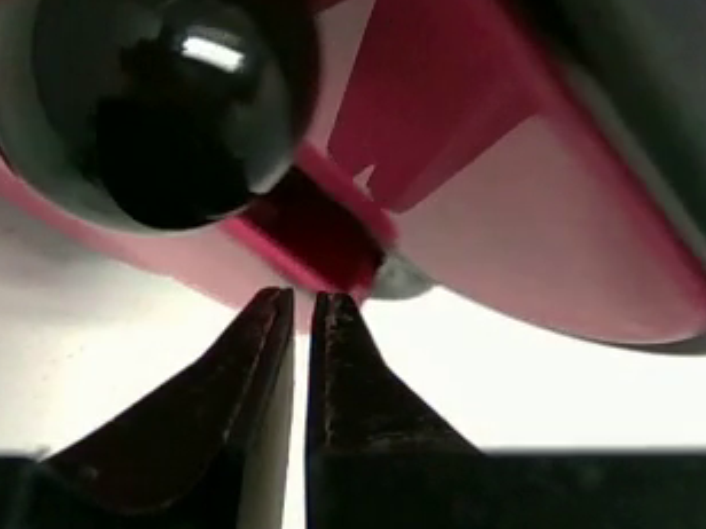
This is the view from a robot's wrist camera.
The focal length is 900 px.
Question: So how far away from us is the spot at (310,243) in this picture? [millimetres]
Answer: Estimated at 147 millimetres.

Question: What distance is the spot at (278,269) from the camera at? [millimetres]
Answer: 150 millimetres, roughly.

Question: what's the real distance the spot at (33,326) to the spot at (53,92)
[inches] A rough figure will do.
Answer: Around 7 inches, point to point.

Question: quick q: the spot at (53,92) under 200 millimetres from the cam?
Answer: Yes.

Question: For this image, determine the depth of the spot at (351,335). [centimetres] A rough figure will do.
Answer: 12 centimetres or so.

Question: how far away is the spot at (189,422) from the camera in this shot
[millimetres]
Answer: I'd say 90 millimetres.

